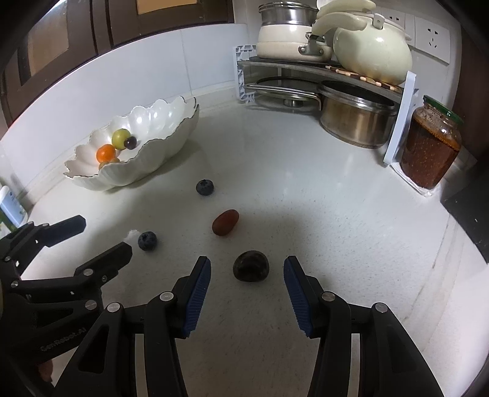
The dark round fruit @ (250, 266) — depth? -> 14.6 cm.
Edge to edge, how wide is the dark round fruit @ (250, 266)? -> 2.9 cm.
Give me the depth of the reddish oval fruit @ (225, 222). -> 18.6 cm.
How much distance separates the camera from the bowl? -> 36.3 cm.
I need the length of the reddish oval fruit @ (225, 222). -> 3.2 cm.
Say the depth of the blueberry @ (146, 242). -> 17.4 cm.
